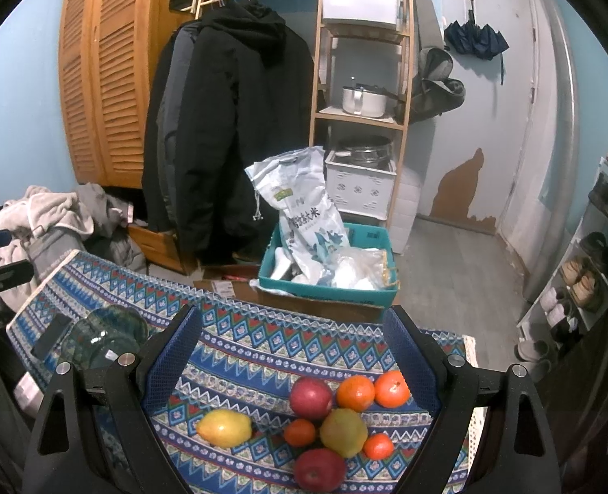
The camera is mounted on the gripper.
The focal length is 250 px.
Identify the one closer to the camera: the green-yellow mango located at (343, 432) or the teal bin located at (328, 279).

The green-yellow mango

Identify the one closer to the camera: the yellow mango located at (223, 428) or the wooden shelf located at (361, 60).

The yellow mango

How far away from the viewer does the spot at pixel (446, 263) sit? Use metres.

About 1.231 metres

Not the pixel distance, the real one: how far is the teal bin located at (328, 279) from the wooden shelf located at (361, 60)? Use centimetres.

About 84.1 centimetres

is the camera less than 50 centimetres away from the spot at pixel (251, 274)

No

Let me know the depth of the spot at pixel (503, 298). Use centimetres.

About 100.6 centimetres

